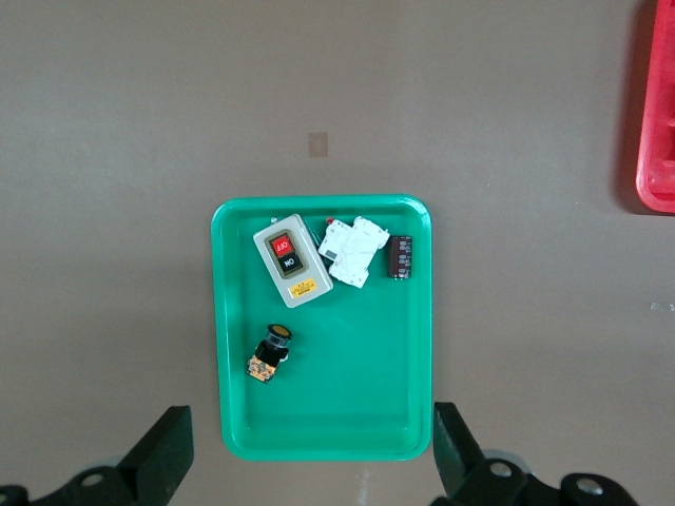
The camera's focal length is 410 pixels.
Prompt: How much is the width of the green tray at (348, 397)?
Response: It's about 261 millimetres across.

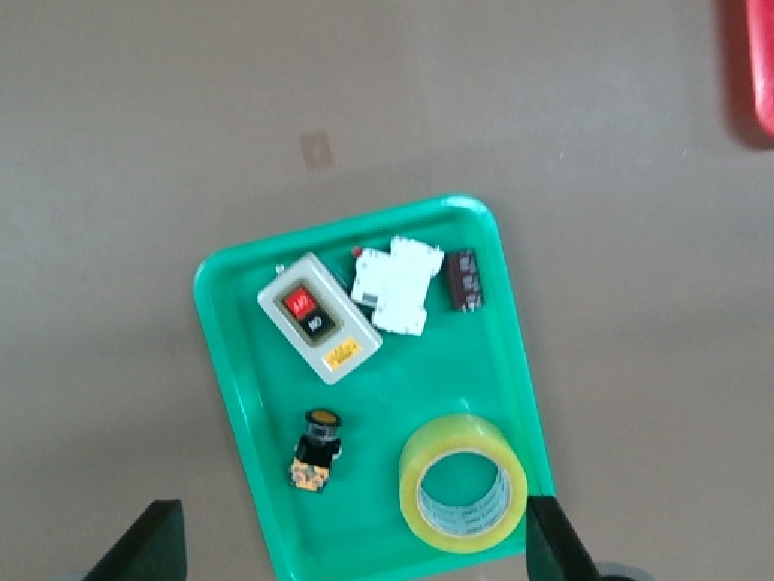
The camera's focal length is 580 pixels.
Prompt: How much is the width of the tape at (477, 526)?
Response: It's about 108 millimetres across.

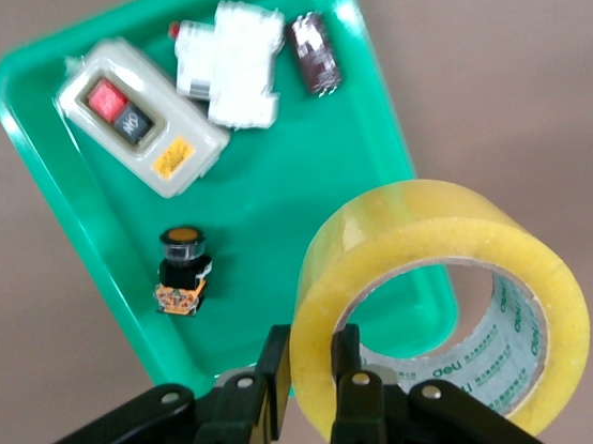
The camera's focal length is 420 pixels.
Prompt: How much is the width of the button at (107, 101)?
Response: It's about 22 millimetres across.

